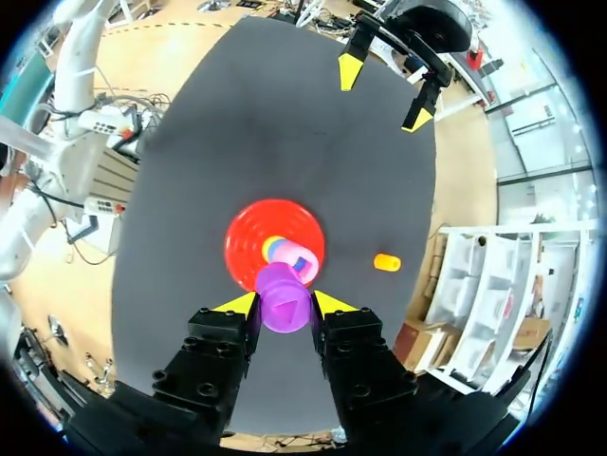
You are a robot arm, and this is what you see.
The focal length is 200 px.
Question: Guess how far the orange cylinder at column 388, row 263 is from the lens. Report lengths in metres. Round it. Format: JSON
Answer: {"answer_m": 0.36}

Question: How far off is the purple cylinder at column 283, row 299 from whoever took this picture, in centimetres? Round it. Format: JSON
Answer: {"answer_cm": 11}

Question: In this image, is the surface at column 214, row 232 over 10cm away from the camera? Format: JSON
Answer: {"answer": true}

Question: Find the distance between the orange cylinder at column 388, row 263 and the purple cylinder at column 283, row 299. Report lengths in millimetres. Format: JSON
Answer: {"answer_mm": 324}

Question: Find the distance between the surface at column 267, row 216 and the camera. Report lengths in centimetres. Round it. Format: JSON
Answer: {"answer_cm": 32}

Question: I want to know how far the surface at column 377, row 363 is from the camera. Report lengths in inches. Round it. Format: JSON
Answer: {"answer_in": 2}

